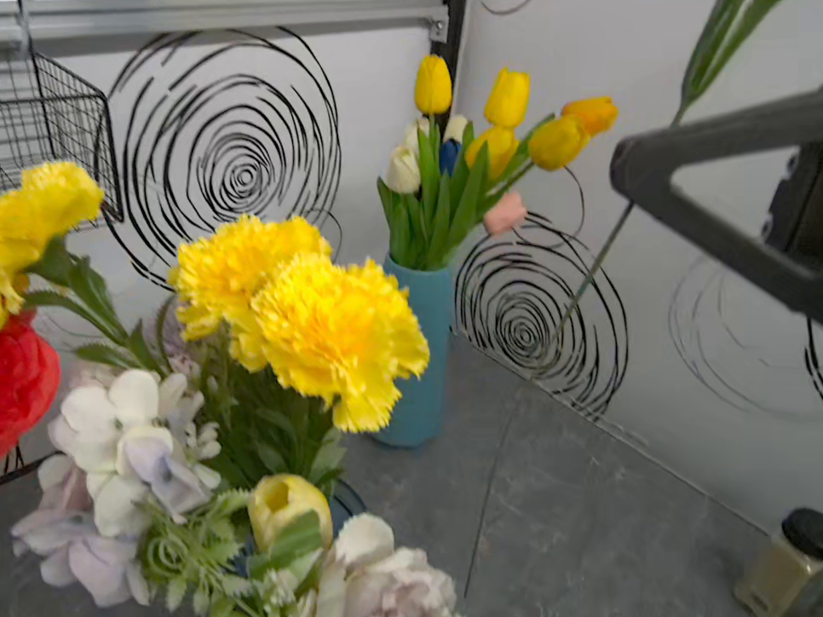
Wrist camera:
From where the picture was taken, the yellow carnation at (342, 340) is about 20.2 centimetres away.
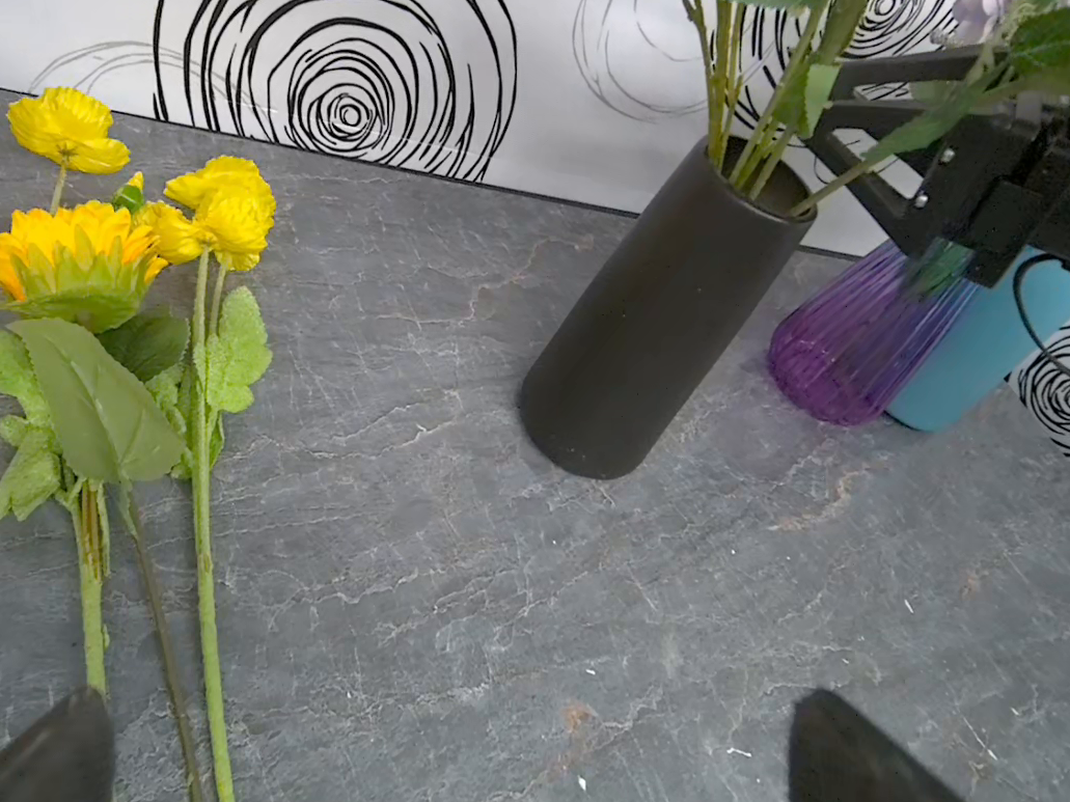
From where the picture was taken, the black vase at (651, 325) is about 38.0 centimetres away.
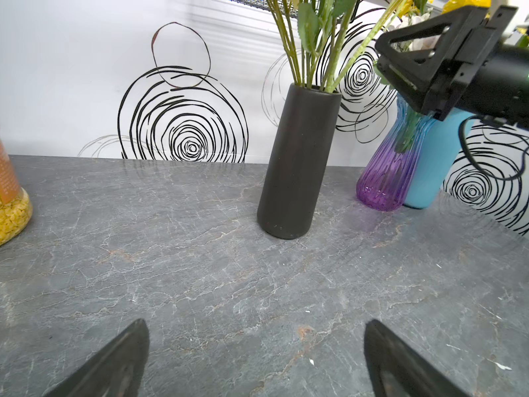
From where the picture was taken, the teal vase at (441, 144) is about 45.8 centimetres away.
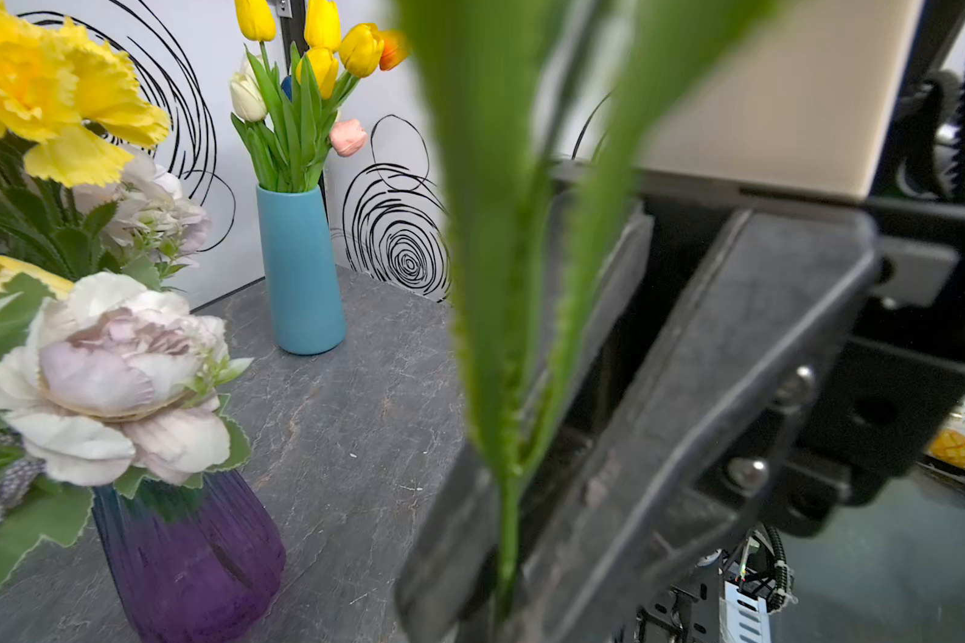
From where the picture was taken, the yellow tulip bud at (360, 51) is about 36.7 centimetres away.
